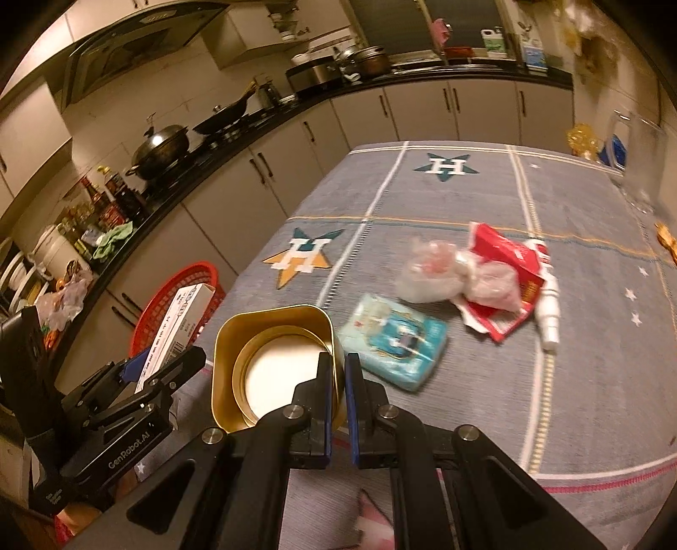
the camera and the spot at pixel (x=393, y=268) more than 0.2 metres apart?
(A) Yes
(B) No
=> (A) Yes
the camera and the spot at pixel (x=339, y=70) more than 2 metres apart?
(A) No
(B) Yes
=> (A) No
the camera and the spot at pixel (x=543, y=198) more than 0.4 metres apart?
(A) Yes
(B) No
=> (B) No
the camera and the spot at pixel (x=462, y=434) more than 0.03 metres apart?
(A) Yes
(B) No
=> (A) Yes
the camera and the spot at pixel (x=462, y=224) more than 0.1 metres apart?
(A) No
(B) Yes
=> (B) Yes
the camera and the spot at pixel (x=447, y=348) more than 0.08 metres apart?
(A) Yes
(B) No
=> (A) Yes
